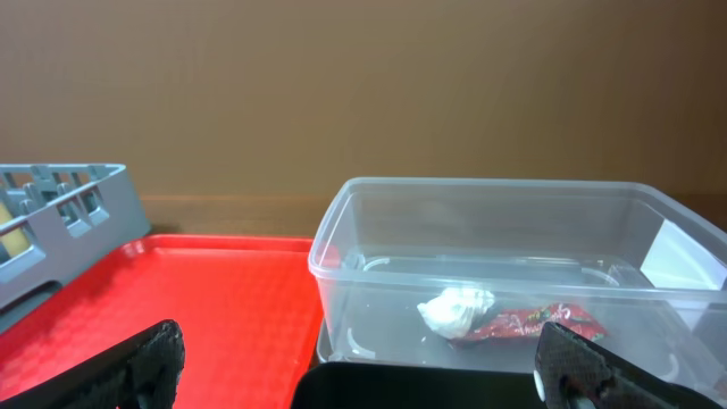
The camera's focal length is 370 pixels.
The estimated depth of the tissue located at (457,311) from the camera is 27.1 cm.
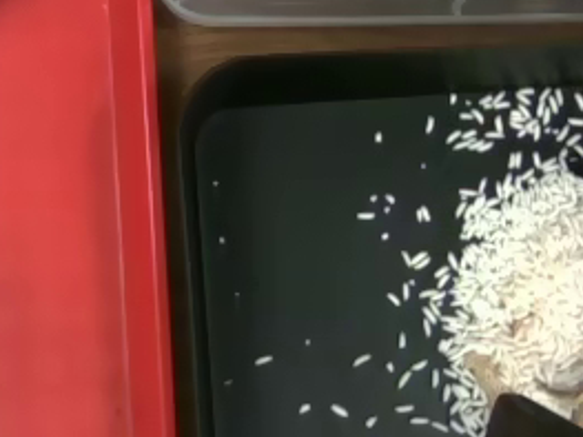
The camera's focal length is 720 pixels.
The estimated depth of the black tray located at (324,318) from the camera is 27.1 cm.
